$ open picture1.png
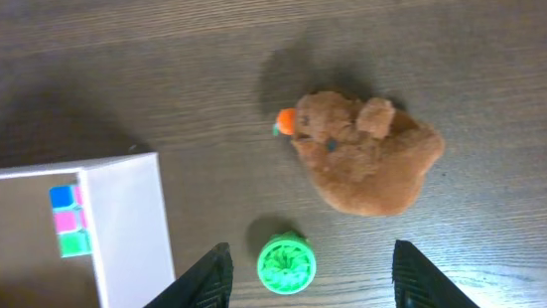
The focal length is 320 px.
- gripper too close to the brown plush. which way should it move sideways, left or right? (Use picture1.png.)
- Left
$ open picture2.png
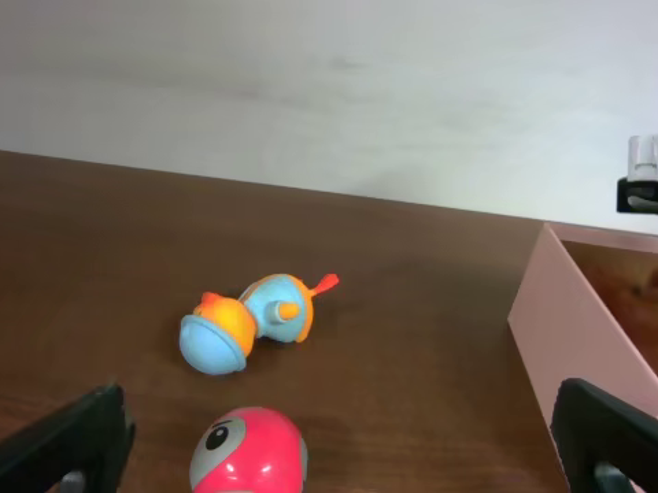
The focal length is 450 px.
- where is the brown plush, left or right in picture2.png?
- Right
